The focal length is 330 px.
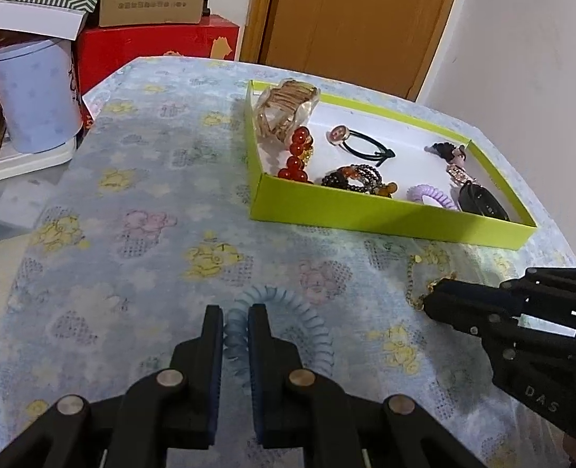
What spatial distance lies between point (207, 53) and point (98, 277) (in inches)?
29.31

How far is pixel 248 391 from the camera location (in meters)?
0.128

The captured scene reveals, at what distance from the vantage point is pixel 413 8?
3.295 ft

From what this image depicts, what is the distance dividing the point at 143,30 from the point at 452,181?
679mm

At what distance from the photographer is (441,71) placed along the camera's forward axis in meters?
1.322

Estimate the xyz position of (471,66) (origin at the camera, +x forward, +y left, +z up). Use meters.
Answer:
(1.161, -0.869, 0.734)

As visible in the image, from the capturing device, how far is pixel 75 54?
0.530 m

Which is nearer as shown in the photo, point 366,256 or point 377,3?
point 366,256

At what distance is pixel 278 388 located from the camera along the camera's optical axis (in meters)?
0.079

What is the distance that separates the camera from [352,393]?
139 millimetres

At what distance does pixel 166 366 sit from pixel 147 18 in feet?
2.453

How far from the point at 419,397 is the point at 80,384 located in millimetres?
162

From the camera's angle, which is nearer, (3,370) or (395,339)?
(3,370)

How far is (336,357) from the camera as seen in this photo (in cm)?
15.0

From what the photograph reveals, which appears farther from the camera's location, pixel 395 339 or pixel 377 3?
pixel 377 3

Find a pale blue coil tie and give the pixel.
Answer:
(291, 316)

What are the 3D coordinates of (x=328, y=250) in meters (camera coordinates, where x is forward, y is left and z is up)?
(0.197, -0.025, -0.010)

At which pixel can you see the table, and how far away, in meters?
(153, 205), 0.184 meters

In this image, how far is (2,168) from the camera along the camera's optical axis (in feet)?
1.602
